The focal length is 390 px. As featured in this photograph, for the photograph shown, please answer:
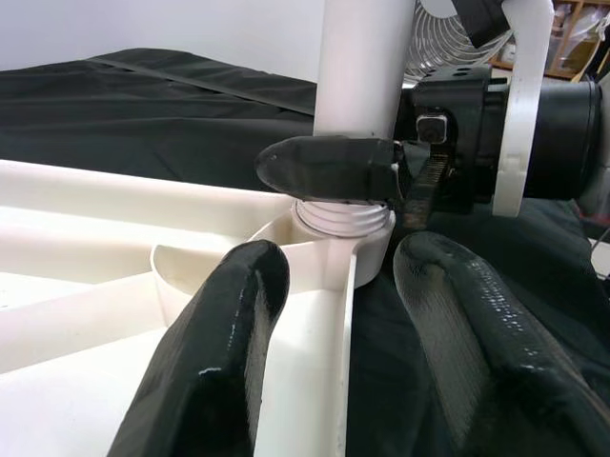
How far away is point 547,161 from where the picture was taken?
0.451ft

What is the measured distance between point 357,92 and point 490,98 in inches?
1.91

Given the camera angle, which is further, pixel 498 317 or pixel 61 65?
pixel 61 65

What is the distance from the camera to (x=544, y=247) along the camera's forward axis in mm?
253

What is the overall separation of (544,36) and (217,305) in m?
0.13

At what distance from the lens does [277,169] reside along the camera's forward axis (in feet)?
0.51

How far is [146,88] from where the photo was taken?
0.50 m

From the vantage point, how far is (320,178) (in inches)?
5.72

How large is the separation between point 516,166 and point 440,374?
0.09 meters

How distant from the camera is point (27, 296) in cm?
18.0

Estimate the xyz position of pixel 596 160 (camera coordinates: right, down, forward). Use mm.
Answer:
(101, -24, 134)

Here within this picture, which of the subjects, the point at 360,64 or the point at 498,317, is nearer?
the point at 498,317

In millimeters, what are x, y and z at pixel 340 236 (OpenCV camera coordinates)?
(15, 3, 179)

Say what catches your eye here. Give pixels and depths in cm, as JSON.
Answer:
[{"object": "corner socket", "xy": [329, 239], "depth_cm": 18.0}]

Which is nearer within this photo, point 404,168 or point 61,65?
point 404,168

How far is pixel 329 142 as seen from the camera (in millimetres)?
143

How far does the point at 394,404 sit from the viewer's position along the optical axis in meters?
0.15

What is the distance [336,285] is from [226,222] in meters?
0.07
